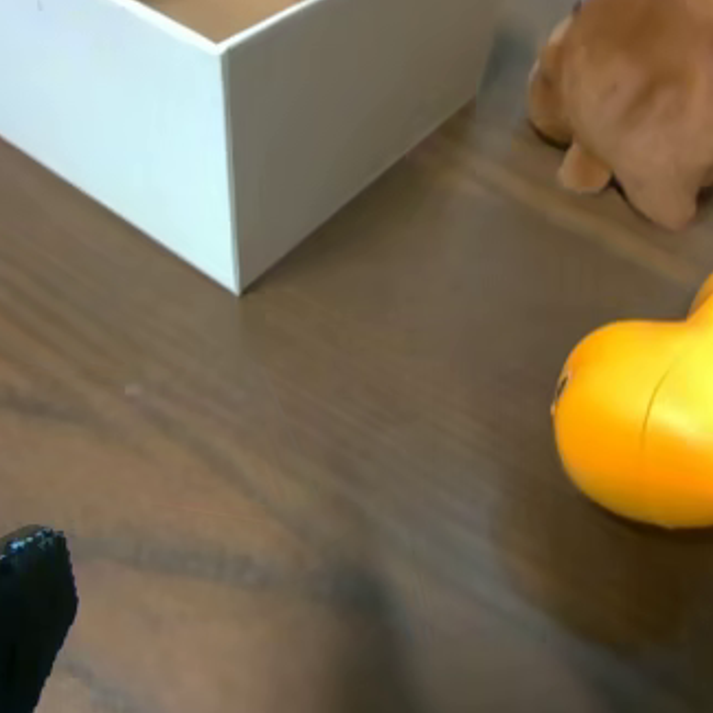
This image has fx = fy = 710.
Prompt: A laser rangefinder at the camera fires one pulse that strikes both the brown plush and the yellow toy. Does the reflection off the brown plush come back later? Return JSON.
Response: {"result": "yes"}

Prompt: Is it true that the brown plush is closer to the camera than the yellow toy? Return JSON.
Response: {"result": "no"}

